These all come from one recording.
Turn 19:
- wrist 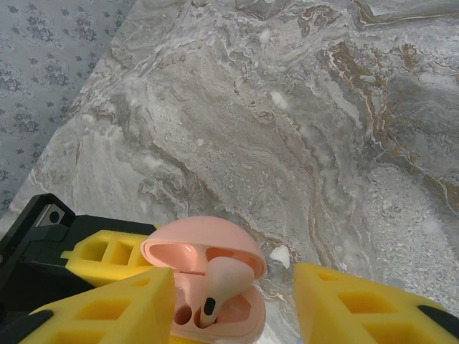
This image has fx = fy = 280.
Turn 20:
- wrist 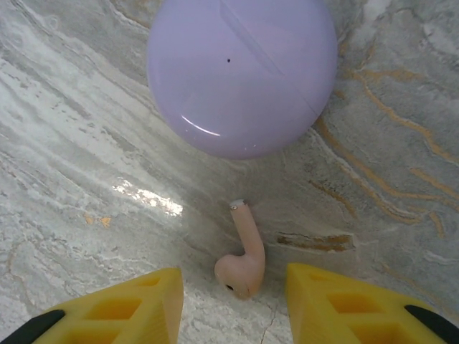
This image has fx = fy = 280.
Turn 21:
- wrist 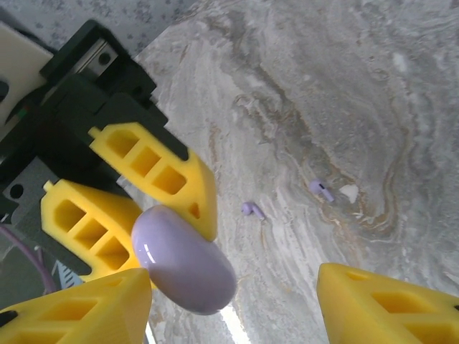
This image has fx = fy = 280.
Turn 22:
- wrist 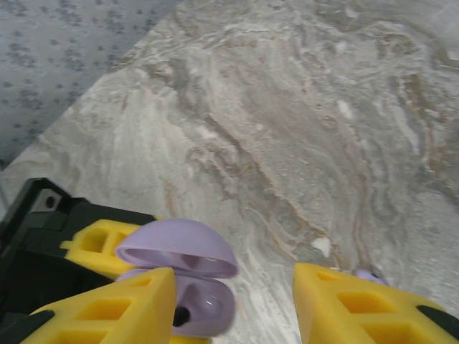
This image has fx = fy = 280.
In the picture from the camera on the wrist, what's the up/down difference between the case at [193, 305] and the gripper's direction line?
down by 0.8 inches
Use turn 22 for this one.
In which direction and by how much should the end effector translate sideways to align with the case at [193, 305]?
left by 0.6 inches
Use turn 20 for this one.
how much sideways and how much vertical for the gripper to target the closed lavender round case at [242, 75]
right by 0.1 inches and up by 2.5 inches
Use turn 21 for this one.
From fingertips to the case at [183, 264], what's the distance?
0.7 inches
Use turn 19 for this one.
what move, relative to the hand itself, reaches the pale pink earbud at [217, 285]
left by 0.2 inches, down by 0.2 inches and forward by 0.0 inches
